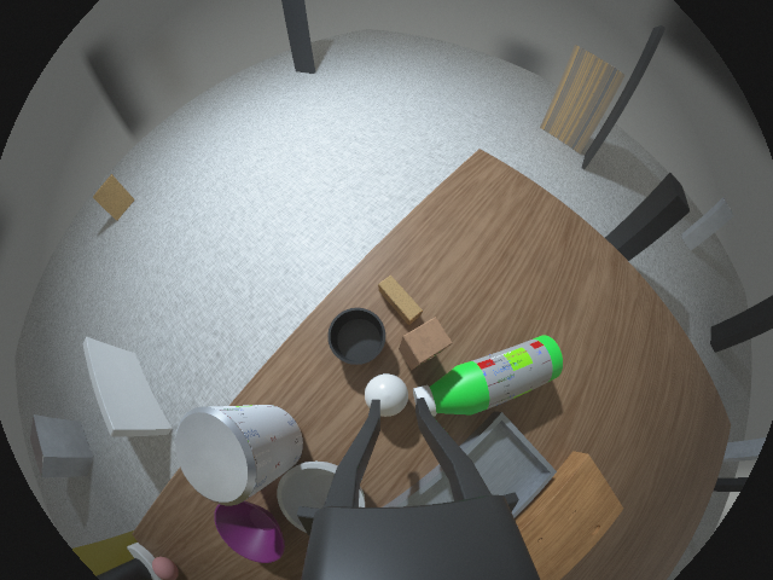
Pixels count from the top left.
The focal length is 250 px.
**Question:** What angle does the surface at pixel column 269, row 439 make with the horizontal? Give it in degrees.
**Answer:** ~90°

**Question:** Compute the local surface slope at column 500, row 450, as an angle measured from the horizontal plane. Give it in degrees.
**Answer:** ~0°

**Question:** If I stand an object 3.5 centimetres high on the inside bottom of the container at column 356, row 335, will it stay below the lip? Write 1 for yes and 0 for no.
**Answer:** 0

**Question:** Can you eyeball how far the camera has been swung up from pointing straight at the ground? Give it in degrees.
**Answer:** ~22°

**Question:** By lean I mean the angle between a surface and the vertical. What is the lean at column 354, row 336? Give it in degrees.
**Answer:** ~90°

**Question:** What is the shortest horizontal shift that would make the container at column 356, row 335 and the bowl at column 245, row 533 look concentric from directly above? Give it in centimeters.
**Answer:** ~24.2 centimetres

